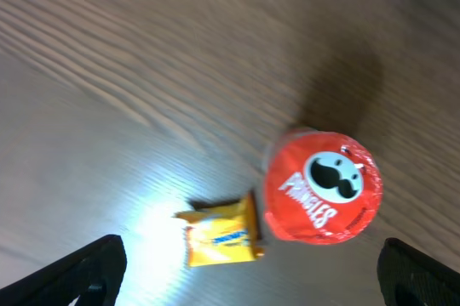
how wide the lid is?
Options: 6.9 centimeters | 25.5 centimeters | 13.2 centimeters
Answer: 6.9 centimeters
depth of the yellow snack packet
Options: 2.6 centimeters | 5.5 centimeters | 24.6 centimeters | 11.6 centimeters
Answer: 24.6 centimeters
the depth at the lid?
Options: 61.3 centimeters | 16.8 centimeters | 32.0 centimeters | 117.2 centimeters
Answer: 16.8 centimeters
